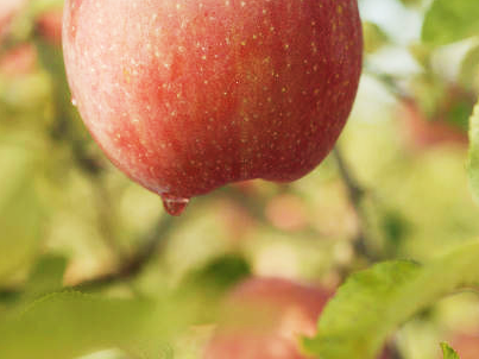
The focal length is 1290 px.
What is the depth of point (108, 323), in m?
0.235
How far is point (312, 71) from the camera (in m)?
0.384
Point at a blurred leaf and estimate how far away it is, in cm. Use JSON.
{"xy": [45, 341], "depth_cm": 23.3}
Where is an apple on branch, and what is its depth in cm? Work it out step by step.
Location: (213, 49)
Endpoints: (70, 87), (355, 8)
Size in the image = sqrt((355 - 70)**2 + (87 - 8)**2) = 296 px
Real size ~ 8.8 cm
Distance from the camera = focal length * real size / size in the image = 1290 * 8.8 / 296 = 38.4 cm
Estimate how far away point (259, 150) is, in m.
0.394
